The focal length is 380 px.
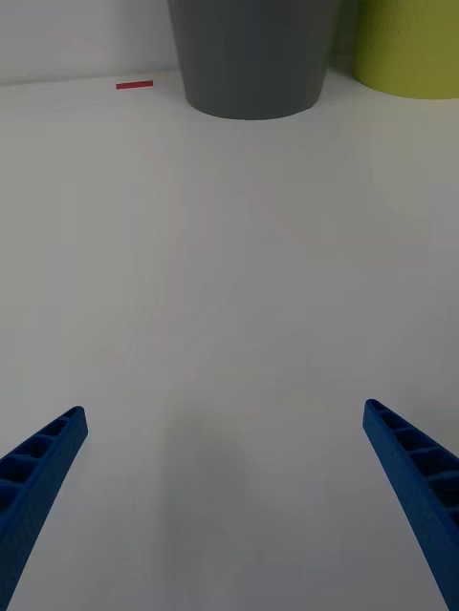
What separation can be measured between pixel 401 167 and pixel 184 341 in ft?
0.81

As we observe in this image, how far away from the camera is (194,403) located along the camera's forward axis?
177mm

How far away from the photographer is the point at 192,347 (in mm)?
198

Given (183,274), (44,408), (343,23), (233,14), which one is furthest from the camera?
(343,23)

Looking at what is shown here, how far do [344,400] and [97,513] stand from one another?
11.6 centimetres

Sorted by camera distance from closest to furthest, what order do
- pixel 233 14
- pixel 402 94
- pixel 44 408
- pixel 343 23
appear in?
pixel 44 408 < pixel 233 14 < pixel 402 94 < pixel 343 23

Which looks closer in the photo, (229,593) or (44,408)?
(229,593)

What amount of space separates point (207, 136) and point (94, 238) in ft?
0.56

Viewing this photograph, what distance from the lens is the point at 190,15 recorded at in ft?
1.09

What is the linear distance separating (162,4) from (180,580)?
551 millimetres

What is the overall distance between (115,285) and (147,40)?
394 mm

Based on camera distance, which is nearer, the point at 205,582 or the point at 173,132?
the point at 205,582

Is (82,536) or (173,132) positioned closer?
(82,536)

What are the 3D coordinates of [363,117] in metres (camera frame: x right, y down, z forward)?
(0.139, -0.194, 0.382)

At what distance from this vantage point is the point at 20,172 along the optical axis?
32.9 cm

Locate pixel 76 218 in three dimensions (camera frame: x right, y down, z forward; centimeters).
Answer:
(-11.3, -6.7, 27.9)

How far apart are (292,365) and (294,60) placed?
0.31m

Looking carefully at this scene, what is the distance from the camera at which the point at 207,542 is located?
0.455 feet

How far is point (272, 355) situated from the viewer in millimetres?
194

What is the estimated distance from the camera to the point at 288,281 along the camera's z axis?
0.752 ft

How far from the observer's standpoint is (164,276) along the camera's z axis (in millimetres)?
235

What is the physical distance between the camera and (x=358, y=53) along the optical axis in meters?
0.44

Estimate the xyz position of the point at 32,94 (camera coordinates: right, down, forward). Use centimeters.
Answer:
(-23.6, -25.9, 45.0)
